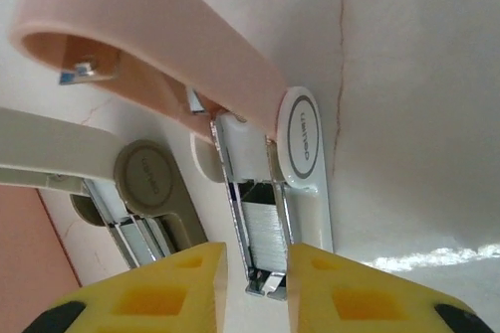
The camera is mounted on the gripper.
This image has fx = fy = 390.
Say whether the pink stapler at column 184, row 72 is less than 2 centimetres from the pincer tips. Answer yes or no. No
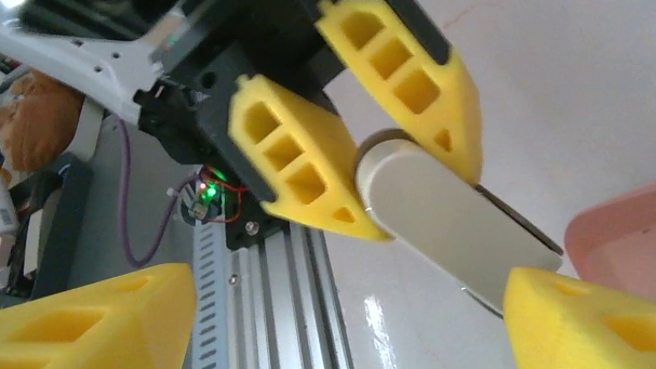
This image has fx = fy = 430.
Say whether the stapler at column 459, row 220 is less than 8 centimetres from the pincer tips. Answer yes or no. Yes
